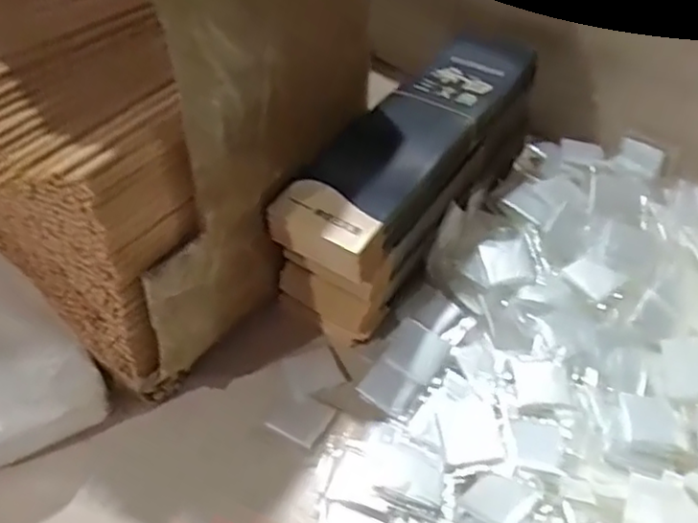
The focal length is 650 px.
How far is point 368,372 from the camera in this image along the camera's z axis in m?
0.488

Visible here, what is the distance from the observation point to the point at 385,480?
1.385 feet

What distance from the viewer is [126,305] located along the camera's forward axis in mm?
404

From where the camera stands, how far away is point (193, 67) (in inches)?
13.47

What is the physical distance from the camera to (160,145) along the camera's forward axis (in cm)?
37.2

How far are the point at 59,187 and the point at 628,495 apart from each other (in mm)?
374

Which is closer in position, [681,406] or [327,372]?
[681,406]

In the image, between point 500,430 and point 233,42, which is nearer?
point 233,42

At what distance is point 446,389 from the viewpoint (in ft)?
1.520

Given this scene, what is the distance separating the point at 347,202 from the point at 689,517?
0.917 ft

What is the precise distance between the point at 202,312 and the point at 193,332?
0.060 feet

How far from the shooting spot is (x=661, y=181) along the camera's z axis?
0.556m

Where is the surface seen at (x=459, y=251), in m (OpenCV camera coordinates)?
(0.094, -0.009, 0.550)

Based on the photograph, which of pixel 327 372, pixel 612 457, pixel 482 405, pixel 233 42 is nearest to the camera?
pixel 233 42

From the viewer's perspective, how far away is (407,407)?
1.545 feet

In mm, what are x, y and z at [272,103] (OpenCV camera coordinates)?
(-48, -100, 411)

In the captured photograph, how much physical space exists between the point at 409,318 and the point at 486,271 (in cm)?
7.3

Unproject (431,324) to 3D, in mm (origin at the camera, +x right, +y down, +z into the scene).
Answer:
(64, 48, 500)

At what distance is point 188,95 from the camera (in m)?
0.346

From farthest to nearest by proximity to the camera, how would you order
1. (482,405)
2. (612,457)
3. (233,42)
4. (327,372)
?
(327,372)
(482,405)
(612,457)
(233,42)

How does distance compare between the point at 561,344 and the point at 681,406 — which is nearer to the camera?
the point at 681,406

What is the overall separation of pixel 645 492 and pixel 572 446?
0.160ft

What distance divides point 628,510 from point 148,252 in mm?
325
